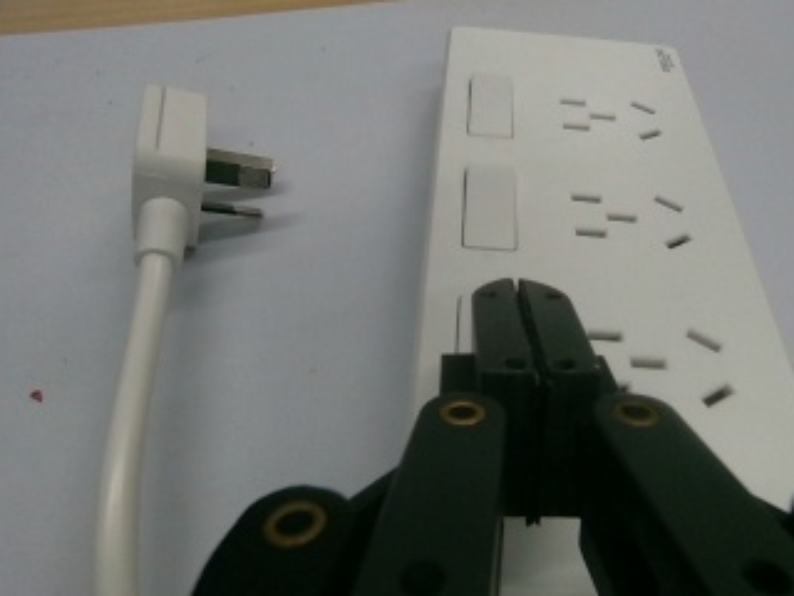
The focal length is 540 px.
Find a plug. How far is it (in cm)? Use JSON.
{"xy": [174, 162], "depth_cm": 13.5}
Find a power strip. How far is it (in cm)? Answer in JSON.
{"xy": [584, 204], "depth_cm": 14.7}
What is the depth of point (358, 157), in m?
0.188
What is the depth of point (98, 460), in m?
0.122
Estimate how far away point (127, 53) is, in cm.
21.2
